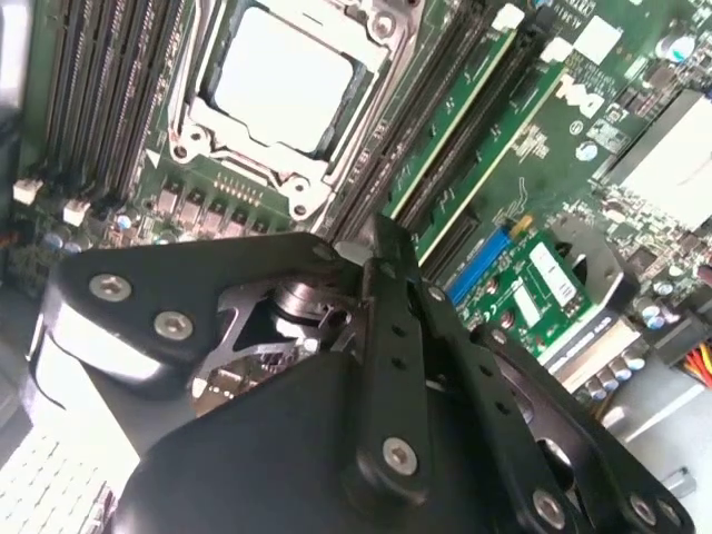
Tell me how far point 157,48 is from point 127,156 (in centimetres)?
4.8

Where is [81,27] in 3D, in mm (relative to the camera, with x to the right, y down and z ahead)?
(-101, -87, 161)

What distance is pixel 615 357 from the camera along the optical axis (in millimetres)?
242

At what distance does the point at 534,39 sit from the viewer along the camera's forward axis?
150 millimetres

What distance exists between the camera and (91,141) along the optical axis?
0.184 metres

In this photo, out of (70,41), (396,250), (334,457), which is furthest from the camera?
(70,41)

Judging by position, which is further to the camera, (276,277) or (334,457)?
(276,277)

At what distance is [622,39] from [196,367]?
0.597 feet

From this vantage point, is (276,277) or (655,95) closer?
(276,277)

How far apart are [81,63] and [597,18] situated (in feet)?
0.633

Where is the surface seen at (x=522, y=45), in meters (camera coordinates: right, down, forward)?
(0.059, -0.077, 0.154)

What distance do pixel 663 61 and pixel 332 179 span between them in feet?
0.441

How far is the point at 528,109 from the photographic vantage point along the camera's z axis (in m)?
0.145

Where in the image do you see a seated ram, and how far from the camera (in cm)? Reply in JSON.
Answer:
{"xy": [490, 155], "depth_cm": 15.8}

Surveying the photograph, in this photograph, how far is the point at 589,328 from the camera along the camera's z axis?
5.70 inches

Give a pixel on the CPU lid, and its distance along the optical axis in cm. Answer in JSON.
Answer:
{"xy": [284, 79], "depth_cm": 16.4}

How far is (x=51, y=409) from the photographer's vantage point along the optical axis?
0.252ft

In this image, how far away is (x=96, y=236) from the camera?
21.0 centimetres

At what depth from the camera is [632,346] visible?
0.237 meters
